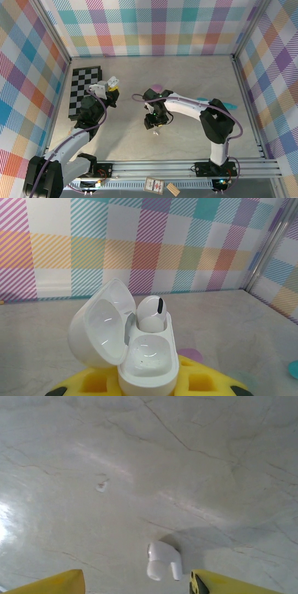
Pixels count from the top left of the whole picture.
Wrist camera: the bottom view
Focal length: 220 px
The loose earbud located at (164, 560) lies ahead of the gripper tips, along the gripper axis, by 3.1 centimeters.
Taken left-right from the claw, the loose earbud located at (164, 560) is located 1.7 centimeters to the right.
